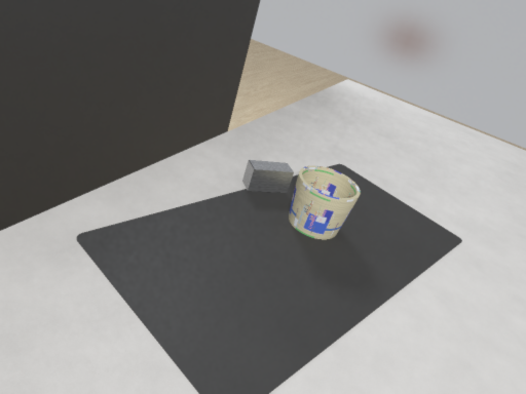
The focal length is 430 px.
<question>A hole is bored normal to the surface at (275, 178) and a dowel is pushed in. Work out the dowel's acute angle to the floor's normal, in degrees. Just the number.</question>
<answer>90</answer>
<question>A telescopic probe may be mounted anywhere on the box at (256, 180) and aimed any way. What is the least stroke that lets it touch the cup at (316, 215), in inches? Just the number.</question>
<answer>1.1</answer>
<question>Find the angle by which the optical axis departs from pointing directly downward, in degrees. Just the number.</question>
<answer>60</answer>
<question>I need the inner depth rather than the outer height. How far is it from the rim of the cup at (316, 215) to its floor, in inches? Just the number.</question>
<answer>2.0</answer>
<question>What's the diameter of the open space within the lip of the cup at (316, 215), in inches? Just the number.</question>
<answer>2.4</answer>
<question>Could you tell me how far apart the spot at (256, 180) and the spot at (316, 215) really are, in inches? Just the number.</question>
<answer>3.7</answer>
